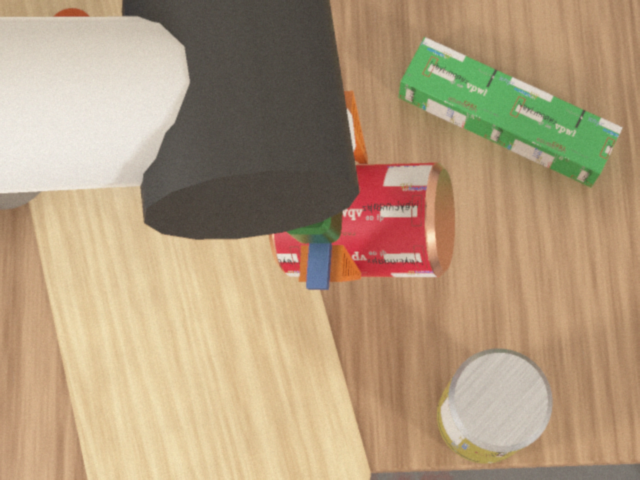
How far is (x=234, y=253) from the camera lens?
972mm

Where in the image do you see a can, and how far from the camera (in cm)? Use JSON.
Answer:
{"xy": [494, 406], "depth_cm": 82.8}

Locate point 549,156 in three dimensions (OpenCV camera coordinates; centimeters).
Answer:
(18.9, -6.9, 96.5)

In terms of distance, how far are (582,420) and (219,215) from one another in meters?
0.484

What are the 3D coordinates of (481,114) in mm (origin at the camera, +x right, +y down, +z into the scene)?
(133, -103, 963)

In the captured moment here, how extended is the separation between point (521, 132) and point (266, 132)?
49.1 centimetres

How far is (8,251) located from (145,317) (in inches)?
5.14

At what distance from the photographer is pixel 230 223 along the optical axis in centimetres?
56.9

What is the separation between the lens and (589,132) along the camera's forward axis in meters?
0.957

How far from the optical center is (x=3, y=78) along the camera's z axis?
0.492 m

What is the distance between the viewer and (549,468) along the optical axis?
1.838 meters

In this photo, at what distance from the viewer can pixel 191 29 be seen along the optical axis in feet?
1.710

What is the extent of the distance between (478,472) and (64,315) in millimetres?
1036

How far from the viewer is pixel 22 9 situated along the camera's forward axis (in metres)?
1.033

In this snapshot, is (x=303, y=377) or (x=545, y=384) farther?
(x=303, y=377)

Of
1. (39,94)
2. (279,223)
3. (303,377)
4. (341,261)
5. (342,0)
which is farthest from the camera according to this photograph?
(342,0)

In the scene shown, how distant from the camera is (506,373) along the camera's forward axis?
2.736ft

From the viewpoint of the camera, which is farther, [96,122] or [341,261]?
[341,261]
